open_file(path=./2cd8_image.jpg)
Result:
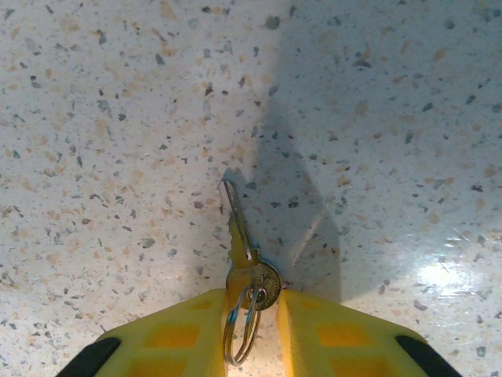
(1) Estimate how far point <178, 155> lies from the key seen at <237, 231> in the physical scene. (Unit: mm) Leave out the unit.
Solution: 28
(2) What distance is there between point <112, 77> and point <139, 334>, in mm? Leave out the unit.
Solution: 66
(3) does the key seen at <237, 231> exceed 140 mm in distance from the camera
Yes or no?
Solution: No.
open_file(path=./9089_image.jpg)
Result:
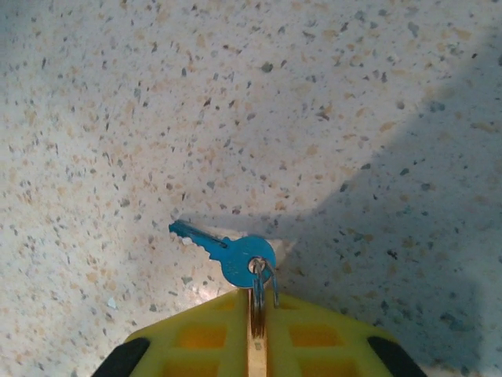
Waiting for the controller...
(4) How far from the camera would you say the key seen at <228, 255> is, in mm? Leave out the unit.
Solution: 95
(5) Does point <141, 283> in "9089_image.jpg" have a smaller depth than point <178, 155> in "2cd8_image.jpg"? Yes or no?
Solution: No.
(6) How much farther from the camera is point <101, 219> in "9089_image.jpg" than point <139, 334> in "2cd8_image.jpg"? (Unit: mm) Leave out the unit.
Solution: 53
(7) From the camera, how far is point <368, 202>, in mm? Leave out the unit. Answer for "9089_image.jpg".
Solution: 86
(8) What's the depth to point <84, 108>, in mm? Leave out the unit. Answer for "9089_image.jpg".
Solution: 124
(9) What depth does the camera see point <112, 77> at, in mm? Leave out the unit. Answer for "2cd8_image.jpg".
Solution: 84
